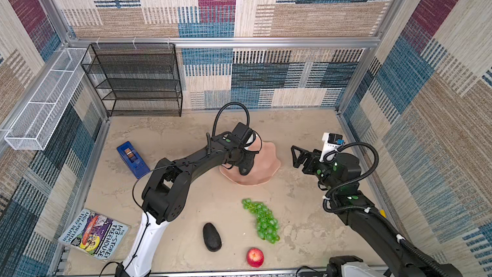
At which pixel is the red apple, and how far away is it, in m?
(255, 256), 0.766 m
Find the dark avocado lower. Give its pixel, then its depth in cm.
(212, 239), 79.7 cm
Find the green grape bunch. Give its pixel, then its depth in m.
(268, 227), 0.831 m
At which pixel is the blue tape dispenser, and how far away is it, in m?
(127, 151), 0.995 m
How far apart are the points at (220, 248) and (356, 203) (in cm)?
43.7
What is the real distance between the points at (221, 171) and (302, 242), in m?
0.369
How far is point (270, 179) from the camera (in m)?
0.911
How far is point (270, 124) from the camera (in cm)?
120.0
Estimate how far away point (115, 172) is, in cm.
102.2
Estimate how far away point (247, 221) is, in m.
0.893
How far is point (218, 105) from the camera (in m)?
1.253
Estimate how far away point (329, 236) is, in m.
0.851
